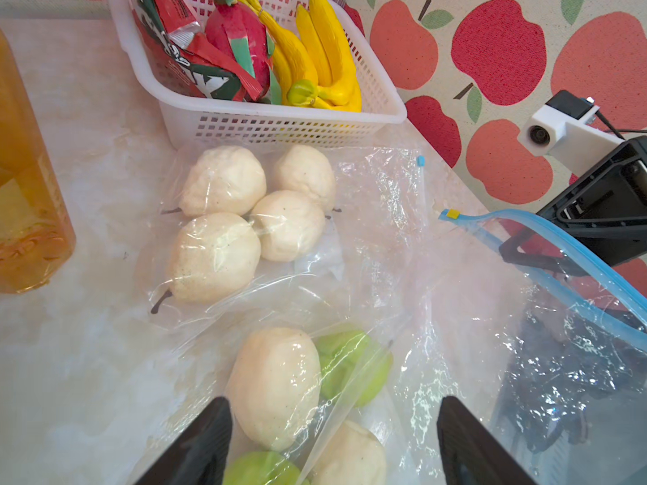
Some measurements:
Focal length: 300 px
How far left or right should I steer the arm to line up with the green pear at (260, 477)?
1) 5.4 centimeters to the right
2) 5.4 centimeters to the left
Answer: 2
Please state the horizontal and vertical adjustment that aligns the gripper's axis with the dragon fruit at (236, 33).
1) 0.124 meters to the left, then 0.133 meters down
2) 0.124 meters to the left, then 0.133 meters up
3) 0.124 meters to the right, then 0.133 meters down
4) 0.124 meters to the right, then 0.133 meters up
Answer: 2
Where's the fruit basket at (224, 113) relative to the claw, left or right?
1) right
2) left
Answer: 2
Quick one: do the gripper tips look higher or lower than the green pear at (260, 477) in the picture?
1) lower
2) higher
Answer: 2
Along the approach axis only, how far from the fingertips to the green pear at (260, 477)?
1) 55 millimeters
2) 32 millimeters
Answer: 1
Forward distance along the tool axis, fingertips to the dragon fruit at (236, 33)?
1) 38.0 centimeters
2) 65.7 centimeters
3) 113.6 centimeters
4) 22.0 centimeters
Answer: 1
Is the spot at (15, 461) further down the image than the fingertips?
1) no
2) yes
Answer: 2
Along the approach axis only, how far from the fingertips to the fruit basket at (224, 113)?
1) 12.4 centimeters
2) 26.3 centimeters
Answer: 2
